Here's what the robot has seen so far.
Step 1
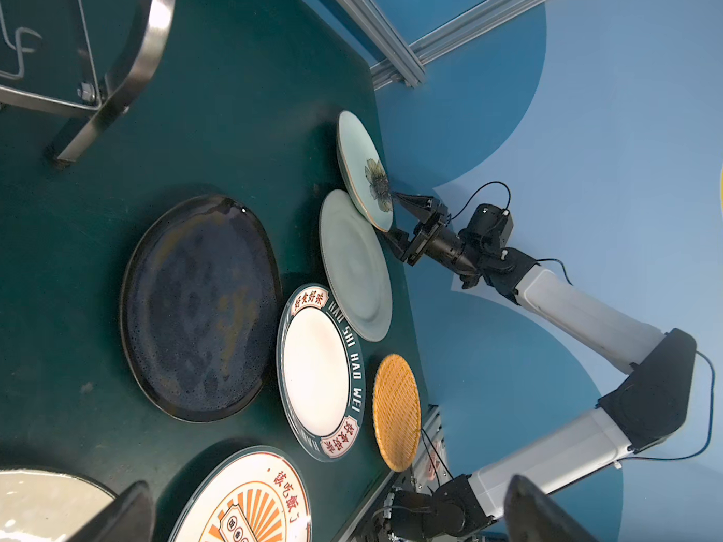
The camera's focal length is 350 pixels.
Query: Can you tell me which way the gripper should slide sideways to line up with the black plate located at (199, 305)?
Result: Left
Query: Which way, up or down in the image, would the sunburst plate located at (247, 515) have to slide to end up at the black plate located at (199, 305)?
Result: Up
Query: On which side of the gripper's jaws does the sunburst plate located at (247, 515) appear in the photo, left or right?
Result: Left
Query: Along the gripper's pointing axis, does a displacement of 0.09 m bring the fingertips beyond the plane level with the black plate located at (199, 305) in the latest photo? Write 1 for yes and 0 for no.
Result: 0
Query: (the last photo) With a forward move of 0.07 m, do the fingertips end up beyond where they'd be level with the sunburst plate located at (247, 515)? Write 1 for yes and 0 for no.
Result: 0
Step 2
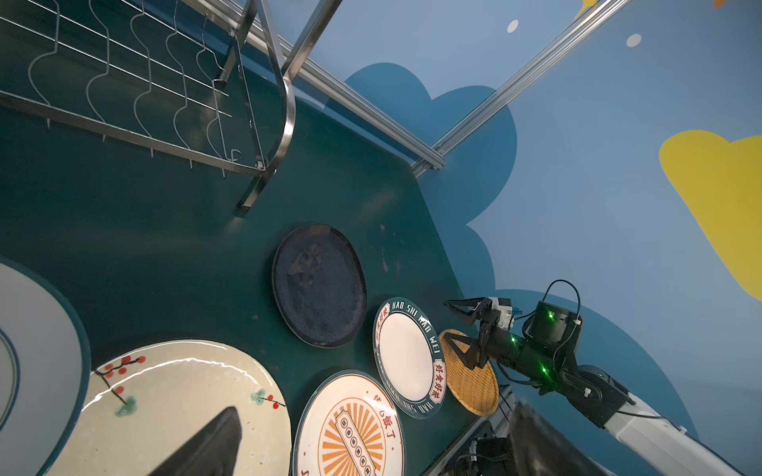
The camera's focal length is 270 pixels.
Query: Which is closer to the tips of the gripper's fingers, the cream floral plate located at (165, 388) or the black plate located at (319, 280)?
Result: The cream floral plate
